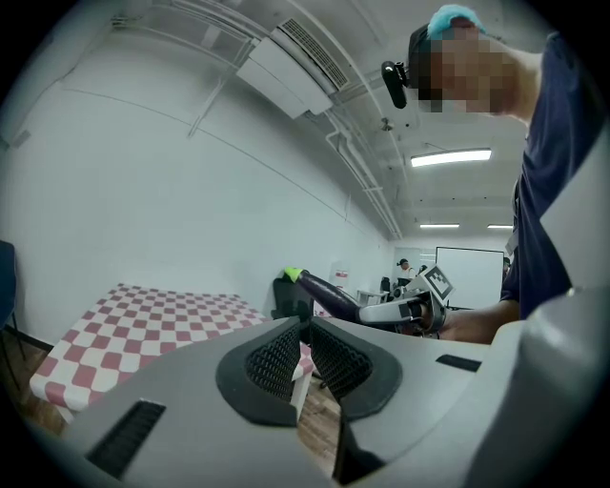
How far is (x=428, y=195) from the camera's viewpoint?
3.25m

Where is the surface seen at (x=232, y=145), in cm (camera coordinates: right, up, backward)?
(-70.7, 97.3, -116.0)

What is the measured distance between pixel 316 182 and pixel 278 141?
802 mm

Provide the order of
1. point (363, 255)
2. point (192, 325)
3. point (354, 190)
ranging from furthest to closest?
point (363, 255) → point (354, 190) → point (192, 325)

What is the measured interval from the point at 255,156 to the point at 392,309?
1692 mm

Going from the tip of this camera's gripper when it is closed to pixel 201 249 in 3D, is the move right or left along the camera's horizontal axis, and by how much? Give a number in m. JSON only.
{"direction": "left", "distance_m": 0.857}

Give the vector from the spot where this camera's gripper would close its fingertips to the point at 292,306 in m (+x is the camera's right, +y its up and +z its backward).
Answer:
(-0.141, -0.624, -1.385)

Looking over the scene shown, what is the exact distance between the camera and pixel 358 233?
314.3 cm

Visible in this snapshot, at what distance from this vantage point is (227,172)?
3.816 feet

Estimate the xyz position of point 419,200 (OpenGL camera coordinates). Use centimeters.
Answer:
(355.4, 135.2, -363.8)

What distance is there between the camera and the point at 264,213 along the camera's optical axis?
4.823 feet

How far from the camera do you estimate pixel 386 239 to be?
502.8 cm

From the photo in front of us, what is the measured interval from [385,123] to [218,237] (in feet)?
7.10

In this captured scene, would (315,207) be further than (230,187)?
Yes

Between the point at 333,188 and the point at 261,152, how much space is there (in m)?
1.39

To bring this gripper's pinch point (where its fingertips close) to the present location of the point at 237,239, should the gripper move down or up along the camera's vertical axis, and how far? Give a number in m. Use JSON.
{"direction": "up", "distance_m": 0.098}

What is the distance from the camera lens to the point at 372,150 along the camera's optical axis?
2.11 m

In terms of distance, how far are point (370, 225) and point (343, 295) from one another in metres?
3.92

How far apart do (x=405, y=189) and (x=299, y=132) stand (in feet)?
11.07

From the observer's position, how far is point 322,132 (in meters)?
2.07

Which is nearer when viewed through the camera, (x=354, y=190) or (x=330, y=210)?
(x=330, y=210)

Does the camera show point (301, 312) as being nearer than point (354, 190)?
Yes

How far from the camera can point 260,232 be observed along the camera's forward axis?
1.45 metres

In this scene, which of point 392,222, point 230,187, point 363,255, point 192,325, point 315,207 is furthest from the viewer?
point 392,222

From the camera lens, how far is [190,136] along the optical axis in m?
0.87

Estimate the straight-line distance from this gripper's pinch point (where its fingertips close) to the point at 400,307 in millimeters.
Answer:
149

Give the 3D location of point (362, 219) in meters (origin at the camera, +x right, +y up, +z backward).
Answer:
(1.398, 0.595, -3.287)
